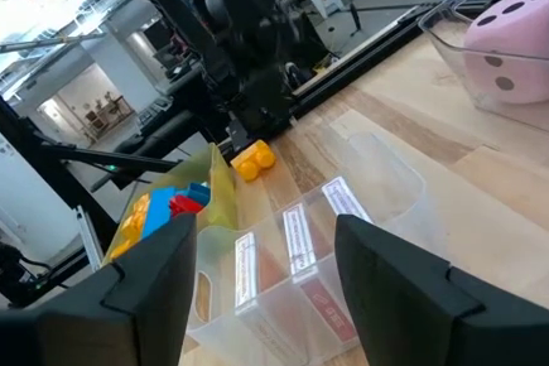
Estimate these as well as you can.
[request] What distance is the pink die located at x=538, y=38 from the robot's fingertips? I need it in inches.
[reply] 14.1 in
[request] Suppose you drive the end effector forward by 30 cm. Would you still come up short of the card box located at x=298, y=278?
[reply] Nope
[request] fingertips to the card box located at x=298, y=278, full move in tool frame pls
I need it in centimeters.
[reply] 3.4 cm to the right, then 10.7 cm down, then 12.4 cm forward
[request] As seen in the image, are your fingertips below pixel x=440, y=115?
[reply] Yep
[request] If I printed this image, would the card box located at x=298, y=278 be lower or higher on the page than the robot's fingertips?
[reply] Lower
